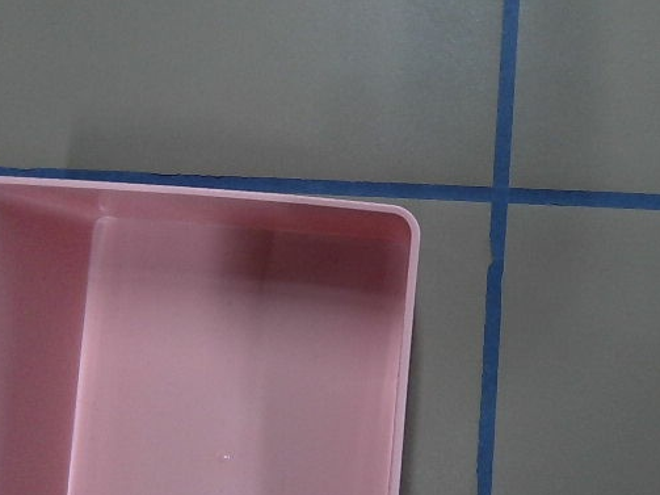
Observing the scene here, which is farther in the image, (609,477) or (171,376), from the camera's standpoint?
(171,376)

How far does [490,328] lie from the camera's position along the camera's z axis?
386 mm

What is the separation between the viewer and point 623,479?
1.205 feet

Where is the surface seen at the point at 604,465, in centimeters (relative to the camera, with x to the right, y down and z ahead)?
(17.1, 13.6, 37.0)

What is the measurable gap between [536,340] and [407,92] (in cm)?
18.3

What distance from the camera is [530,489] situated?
14.84 inches

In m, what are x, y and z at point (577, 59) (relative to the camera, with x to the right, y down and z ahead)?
(0.160, -0.122, 0.385)

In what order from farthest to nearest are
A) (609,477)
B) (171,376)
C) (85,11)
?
1. (85,11)
2. (171,376)
3. (609,477)

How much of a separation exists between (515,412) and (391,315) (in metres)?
0.10

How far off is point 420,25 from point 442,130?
73 mm

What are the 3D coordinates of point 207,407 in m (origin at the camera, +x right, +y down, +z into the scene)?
(-0.082, 0.108, 0.415)

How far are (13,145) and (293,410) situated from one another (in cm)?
28.0

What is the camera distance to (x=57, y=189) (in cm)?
34.5

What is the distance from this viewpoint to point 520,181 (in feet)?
1.27

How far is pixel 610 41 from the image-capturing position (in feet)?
1.25

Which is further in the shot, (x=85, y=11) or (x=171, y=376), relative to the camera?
(x=85, y=11)

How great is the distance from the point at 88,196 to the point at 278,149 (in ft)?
0.41

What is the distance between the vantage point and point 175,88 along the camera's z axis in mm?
434

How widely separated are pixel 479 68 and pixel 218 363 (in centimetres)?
26.3

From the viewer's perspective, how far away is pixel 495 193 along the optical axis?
0.39 metres

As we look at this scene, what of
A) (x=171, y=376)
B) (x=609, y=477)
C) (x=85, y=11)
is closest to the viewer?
(x=609, y=477)

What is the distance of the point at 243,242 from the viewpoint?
416 millimetres

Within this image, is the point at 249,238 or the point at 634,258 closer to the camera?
the point at 634,258
